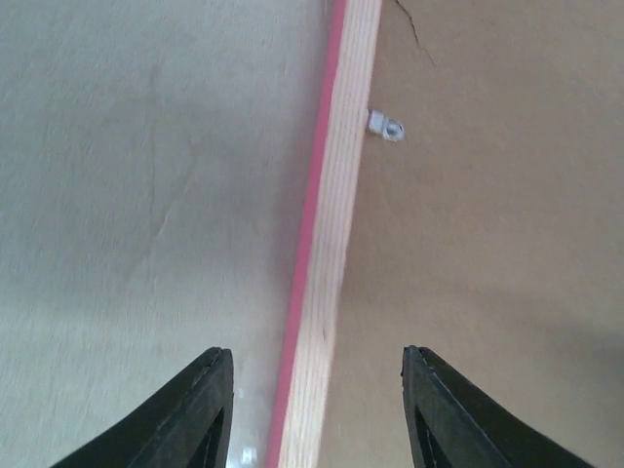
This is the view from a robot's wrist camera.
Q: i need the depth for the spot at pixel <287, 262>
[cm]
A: 15.1
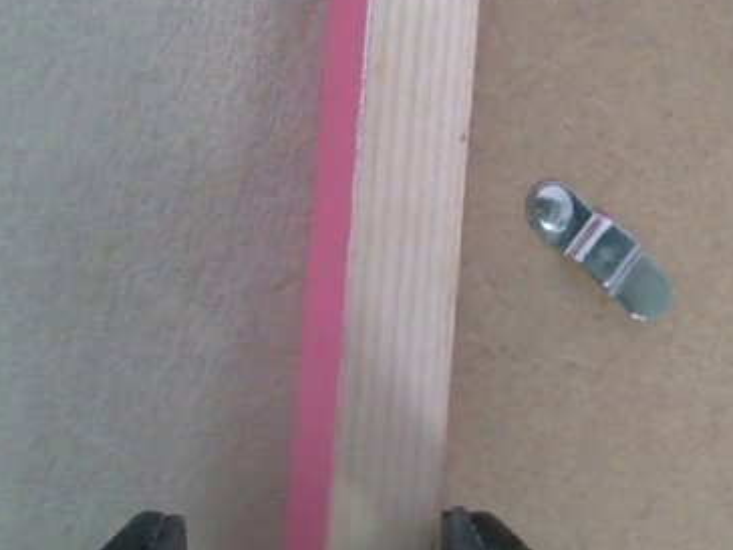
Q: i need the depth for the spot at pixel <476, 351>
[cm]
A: 11.3
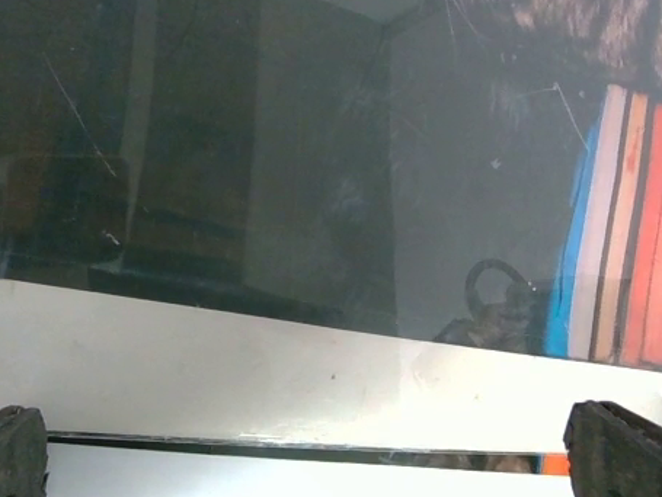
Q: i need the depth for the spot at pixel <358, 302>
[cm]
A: 12.7
